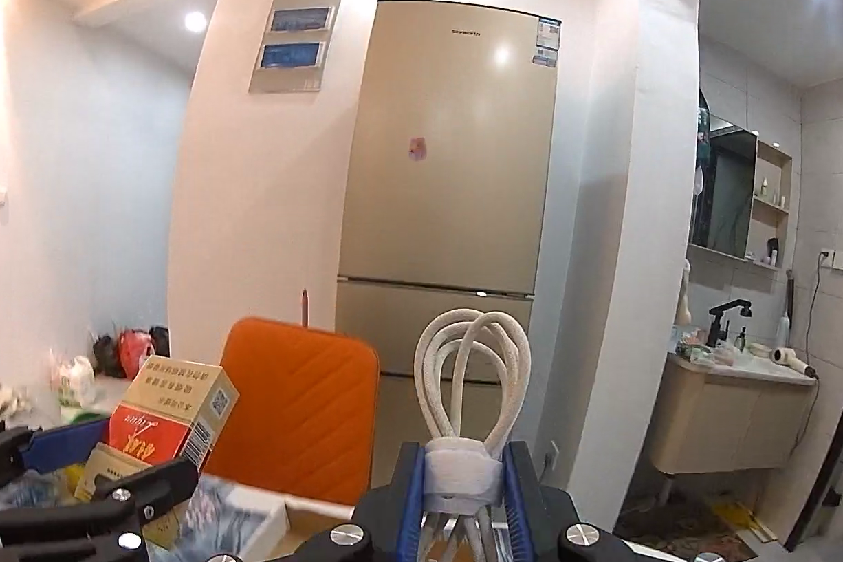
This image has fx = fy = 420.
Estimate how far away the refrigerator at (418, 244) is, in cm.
108.9
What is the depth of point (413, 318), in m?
1.092
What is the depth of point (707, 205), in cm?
149.2
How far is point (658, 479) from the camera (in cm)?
181.2
